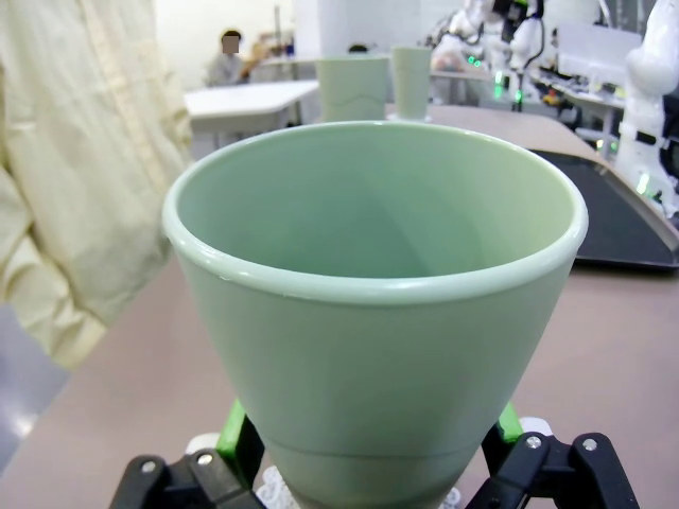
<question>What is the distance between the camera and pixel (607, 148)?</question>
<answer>202.7 centimeters or so.</answer>
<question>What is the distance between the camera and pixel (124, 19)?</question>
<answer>44.0 centimeters or so.</answer>
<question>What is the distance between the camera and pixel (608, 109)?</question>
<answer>184.3 centimeters or so.</answer>
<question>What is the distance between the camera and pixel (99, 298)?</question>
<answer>46.9 centimeters or so.</answer>
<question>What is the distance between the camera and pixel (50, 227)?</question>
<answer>39.6 centimeters or so.</answer>
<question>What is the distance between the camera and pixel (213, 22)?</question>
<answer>393.5 centimeters or so.</answer>
